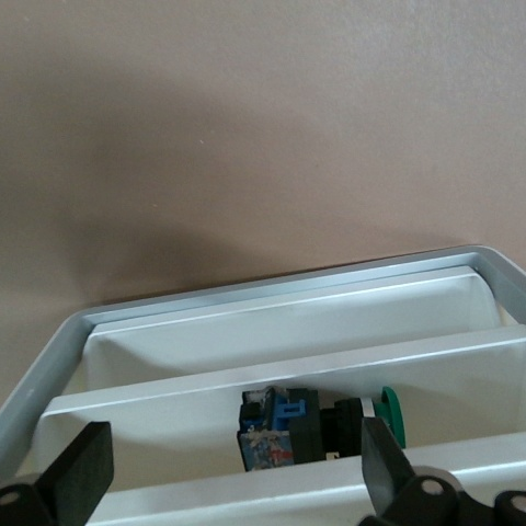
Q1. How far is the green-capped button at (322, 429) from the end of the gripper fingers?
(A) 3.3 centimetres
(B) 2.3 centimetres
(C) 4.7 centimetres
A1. (C) 4.7 centimetres

